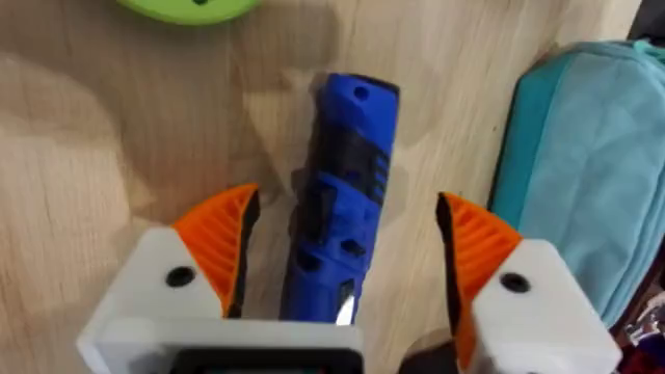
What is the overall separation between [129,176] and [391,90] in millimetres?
131

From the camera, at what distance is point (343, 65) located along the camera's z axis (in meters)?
0.20

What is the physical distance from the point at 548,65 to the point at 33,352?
34.8cm

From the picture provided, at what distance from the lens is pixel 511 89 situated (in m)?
0.27

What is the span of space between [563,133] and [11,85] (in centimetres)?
29.8

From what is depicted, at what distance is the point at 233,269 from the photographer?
0.15 meters

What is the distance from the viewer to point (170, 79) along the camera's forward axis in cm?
17.0

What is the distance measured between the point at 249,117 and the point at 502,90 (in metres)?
0.18

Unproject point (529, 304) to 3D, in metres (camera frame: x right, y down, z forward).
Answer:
(0.067, 0.043, 0.132)

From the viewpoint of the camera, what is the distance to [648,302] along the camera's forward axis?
0.99m

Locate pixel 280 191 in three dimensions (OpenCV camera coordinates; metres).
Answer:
(-0.033, 0.006, 0.220)

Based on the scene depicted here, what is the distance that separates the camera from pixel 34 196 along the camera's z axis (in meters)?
0.16

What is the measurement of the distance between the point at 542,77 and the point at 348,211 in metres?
0.17

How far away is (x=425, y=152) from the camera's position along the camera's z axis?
0.26 meters

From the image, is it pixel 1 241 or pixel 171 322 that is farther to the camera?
pixel 1 241

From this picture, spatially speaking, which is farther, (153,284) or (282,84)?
(282,84)

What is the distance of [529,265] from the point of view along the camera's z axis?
0.487 ft

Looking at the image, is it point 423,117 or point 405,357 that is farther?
point 405,357

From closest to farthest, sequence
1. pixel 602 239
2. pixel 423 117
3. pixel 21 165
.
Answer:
pixel 21 165
pixel 423 117
pixel 602 239

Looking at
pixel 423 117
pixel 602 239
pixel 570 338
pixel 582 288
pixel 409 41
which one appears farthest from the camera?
pixel 582 288

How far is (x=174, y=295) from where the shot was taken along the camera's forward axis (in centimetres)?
13.6

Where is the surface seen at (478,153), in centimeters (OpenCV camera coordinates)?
(10.6, -2.1, 28.5)

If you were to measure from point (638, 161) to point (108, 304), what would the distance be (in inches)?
11.51
